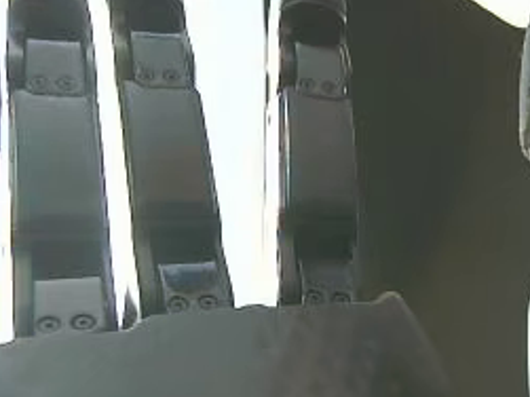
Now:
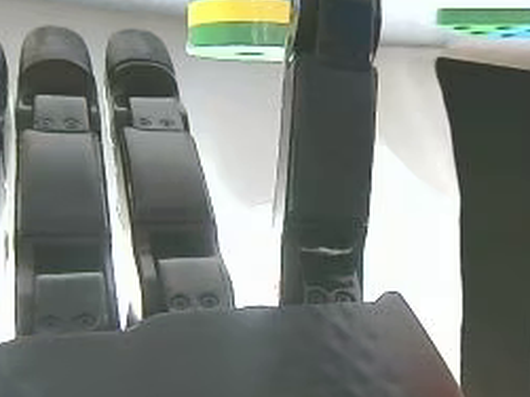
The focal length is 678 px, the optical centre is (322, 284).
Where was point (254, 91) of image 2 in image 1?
out of view
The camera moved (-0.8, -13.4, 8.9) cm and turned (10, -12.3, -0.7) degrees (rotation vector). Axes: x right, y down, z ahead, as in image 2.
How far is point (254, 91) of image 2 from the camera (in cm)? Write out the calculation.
Same point in image 1: out of view, so can't triangulate
Estimated depth: about 44.0 cm
